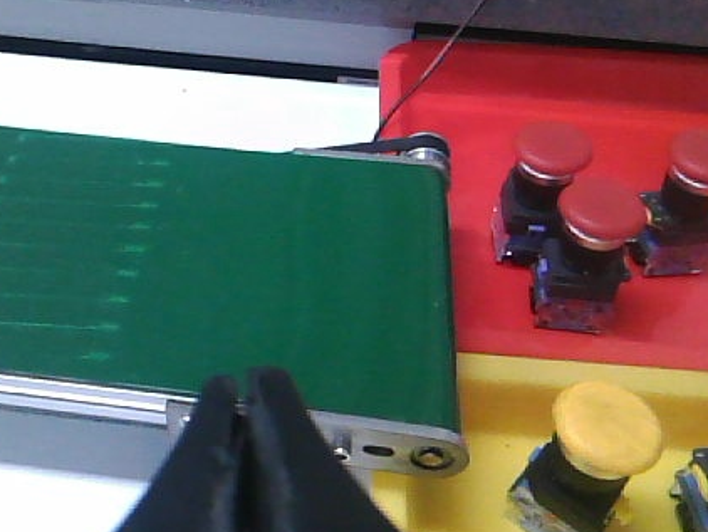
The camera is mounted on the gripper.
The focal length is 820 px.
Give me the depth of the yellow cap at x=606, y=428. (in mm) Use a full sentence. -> The distance between the lens and the yellow cap at x=606, y=428 is 295 millimeters.
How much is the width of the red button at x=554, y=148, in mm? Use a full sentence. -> The physical width of the red button at x=554, y=148 comes out to 35 millimeters.
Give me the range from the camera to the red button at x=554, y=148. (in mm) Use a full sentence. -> The camera sees the red button at x=554, y=148 at a depth of 411 millimeters.
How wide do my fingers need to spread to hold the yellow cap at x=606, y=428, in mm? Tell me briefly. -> In reality, the yellow cap at x=606, y=428 is 36 millimeters wide.
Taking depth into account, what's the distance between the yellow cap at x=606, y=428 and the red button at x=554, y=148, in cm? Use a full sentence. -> The vector from the yellow cap at x=606, y=428 to the red button at x=554, y=148 has a length of 16 centimeters.
